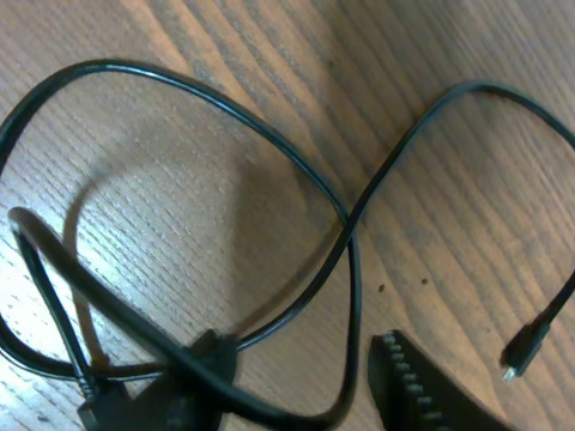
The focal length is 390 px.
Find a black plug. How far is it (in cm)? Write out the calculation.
Position in the image: (522, 347)
Edges: (503, 376), (540, 321)
Size in pixels = sqrt((540 - 503)^2 + (376 - 321)^2) = 66 px
Real size ≈ 3.5 cm
Depth = focal length * real size / size in pixels = 390 * 3.5 / 66 = 20.7 cm
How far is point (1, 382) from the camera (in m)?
0.141
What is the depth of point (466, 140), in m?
0.181
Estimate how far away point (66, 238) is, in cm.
14.2
